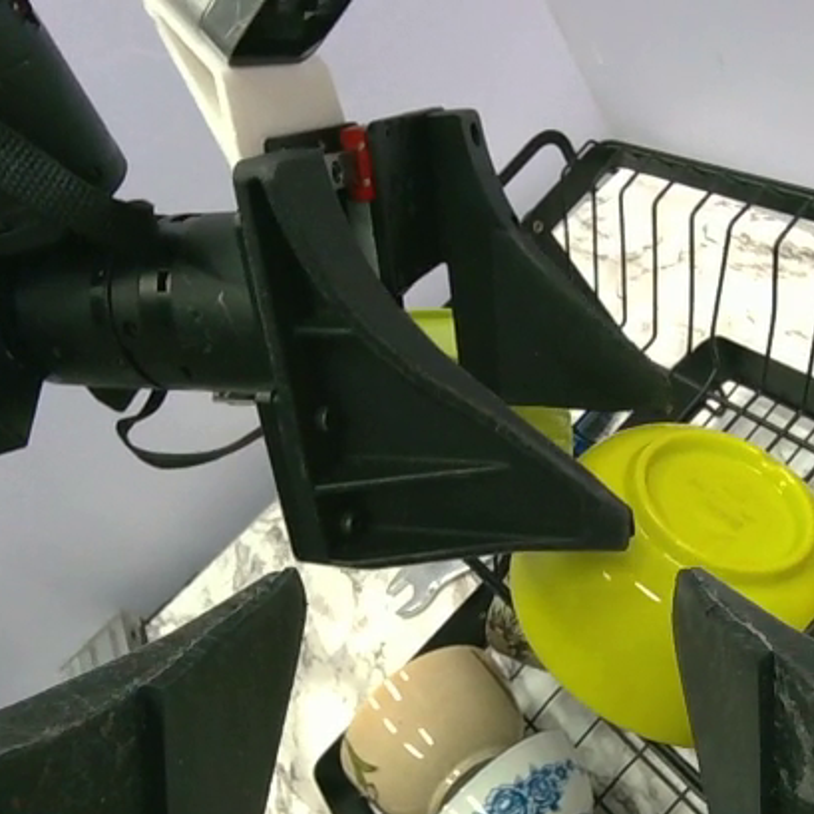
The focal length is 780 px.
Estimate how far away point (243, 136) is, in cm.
19.5
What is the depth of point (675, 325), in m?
0.66
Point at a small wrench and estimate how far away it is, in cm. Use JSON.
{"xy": [424, 582], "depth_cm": 64.8}
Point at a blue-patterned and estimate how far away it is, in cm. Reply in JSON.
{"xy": [518, 805], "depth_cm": 39.5}
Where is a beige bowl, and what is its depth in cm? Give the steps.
Location: (442, 715)
Endpoints: (362, 792), (497, 669)
Apparent span = √((497 − 362)² + (792 − 669)²) = 183 px
Real span ≈ 10.5 cm
Distance = focal length × real span ÷ apparent span = 780 × 10.5 ÷ 183 = 44.8 cm
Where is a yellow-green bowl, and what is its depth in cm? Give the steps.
Location: (721, 508)
Endpoints: (569, 689), (767, 455)
Apparent span = √((767 − 569)² + (689 − 455)²) = 307 px
Real span ≈ 9.8 cm
Distance = focal length × real span ÷ apparent span = 780 × 9.8 ÷ 307 = 24.9 cm
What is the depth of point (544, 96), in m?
0.78
